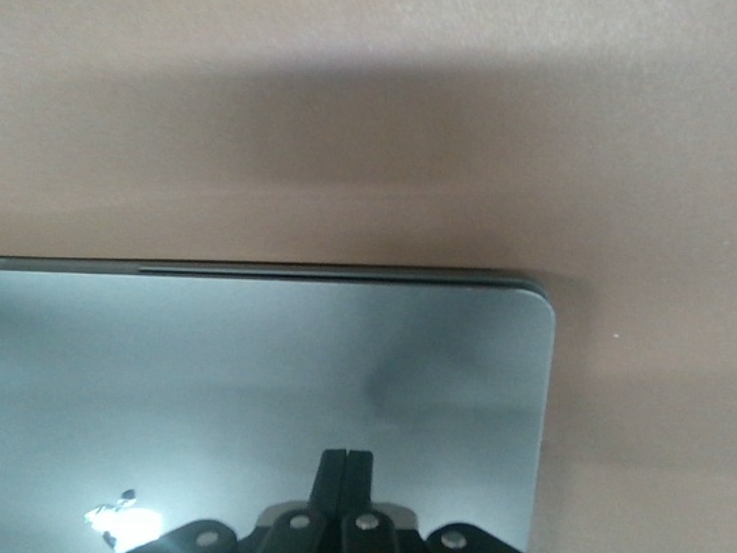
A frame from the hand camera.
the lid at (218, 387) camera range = 6.9 inches
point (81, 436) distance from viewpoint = 7.6 inches
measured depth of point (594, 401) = 6.5 inches
